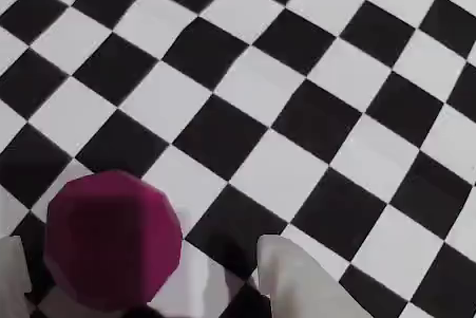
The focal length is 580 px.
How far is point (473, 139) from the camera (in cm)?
16.2
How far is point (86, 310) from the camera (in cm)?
14.9
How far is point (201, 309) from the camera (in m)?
0.148
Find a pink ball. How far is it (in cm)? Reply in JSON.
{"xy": [112, 248], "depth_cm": 12.8}
